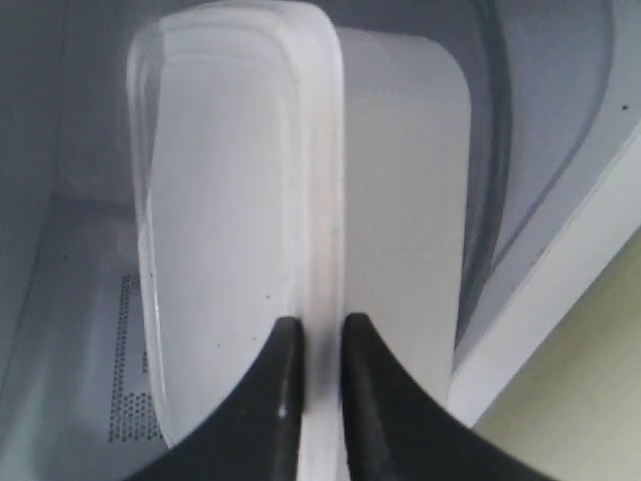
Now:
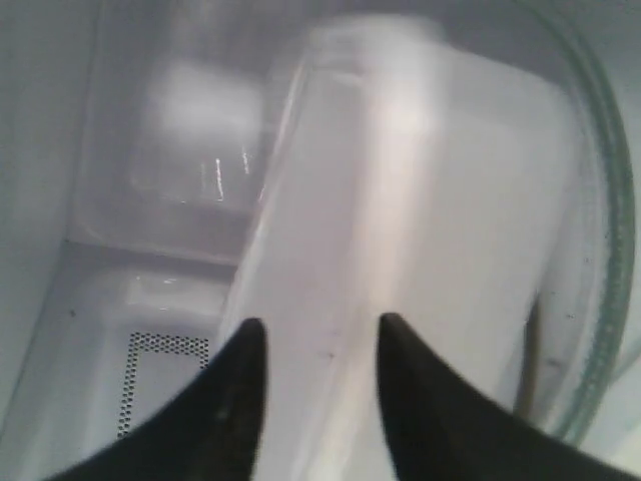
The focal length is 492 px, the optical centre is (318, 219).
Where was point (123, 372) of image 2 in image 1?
[116, 313]
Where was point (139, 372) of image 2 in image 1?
[131, 313]
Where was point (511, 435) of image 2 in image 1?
on the gripper
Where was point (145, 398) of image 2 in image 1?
[137, 333]
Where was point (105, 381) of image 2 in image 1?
[100, 321]
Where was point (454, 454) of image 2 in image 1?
on the gripper
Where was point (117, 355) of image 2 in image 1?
[110, 299]
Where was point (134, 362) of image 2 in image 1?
[126, 304]
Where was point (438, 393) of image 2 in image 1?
on the gripper
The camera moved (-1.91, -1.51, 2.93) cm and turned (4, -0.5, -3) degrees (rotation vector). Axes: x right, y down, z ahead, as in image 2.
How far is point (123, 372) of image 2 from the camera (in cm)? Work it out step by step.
Same point in image 1: (116, 313)
Lens distortion: small
Without the rotation = (116, 313) rotated by (-4, 0.5, 3) degrees = (112, 338)
Parallax in y = 338 - 372 = -34 px
Pixels from centre = 338 - 219 = 119 px
Depth = (focal length × move down - pixels from centre × move ahead) / parallax = (492 × (-1.51) - 119 × 2.93) / (-34) = (-742.92 - 348.67) / (-34) = -1091.59 / (-34) = 32.1 cm
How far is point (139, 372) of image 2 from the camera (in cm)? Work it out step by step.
Same point in image 1: (131, 313)
Lens distortion: small
Without the rotation = (131, 313) rotated by (-4, 0.5, 3) degrees = (127, 339)
Parallax in y = 339 - 372 = -33 px
Pixels from centre = 339 - 219 = 120 px
Depth = (focal length × move down - pixels from centre × move ahead) / parallax = (492 × (-1.51) - 120 × 2.93) / (-33) = (-742.92 - 351.6) / (-33) = -1094.52 / (-33) = 33.2 cm
